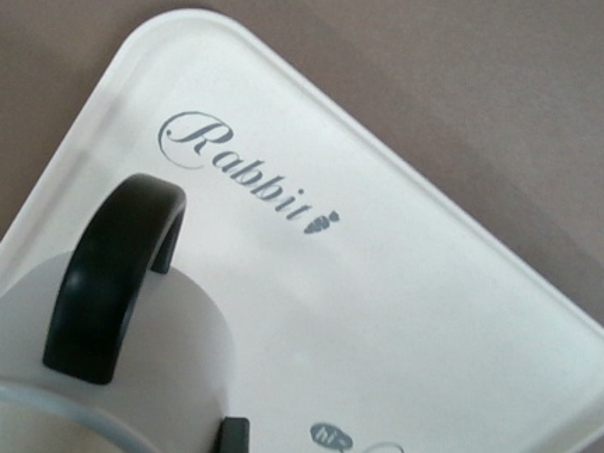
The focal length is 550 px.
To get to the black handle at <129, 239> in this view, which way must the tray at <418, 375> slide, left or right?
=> left
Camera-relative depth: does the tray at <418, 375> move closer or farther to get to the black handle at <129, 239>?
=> closer
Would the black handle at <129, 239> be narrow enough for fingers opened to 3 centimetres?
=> yes
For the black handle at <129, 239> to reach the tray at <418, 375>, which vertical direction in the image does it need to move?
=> down
